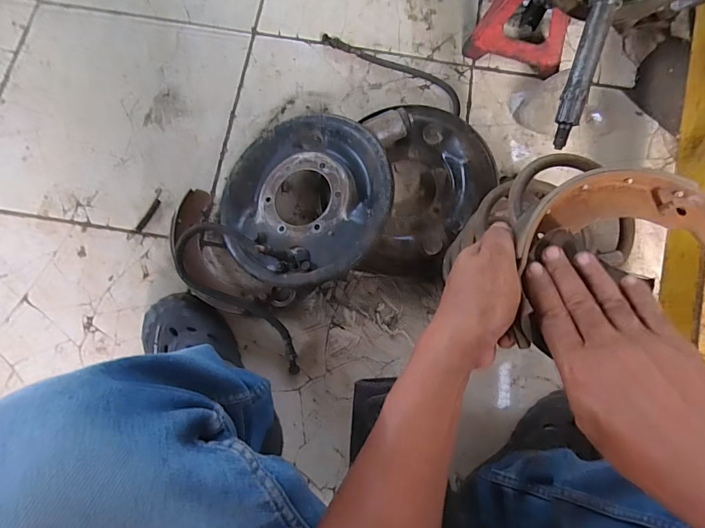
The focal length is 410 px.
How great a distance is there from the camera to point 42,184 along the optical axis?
662 millimetres

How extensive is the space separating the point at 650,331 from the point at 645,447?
0.077m

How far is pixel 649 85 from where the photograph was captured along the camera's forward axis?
29.89 inches

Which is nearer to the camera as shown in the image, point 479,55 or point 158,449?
point 158,449

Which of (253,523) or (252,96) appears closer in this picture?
(253,523)

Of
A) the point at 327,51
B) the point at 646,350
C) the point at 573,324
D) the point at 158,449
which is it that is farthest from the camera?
the point at 327,51

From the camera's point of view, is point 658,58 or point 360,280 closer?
point 360,280

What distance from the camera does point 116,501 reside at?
0.543ft

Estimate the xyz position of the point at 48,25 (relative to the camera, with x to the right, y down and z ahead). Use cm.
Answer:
(-53.5, -42.0, 72.5)

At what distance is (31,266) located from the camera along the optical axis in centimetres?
63.9

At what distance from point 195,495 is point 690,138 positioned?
28.93 inches

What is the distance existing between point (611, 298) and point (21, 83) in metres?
0.911

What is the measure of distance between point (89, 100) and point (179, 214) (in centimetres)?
27.7

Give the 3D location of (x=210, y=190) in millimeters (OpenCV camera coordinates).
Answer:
(-233, -121, 677)

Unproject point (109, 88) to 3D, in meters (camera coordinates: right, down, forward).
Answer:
(-0.418, -0.302, 0.709)

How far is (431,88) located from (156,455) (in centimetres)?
70.6

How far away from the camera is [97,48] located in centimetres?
72.6

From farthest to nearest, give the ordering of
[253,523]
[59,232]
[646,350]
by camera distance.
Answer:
[59,232] → [646,350] → [253,523]

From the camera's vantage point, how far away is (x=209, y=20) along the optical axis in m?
0.740

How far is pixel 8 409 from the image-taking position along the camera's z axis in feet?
0.598

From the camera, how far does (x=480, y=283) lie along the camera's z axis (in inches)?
11.44

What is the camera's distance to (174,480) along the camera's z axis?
0.189 m

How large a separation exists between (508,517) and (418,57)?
0.717 metres
